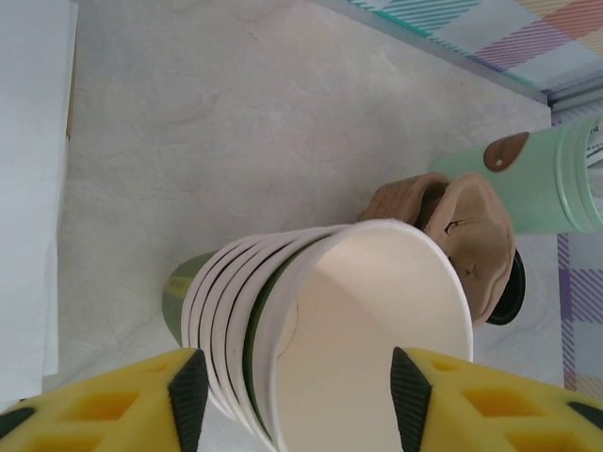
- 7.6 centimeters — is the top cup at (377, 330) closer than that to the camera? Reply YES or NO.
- NO
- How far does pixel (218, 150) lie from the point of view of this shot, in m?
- Looks like 0.294 meters.
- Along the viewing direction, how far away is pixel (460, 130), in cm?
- It's 46.8 centimeters away.
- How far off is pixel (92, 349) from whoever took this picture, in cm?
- It's about 23.9 centimeters away.
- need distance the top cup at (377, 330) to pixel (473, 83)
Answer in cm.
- approx 44.9 centimeters
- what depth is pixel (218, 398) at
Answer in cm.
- The depth is 14.5 centimeters.
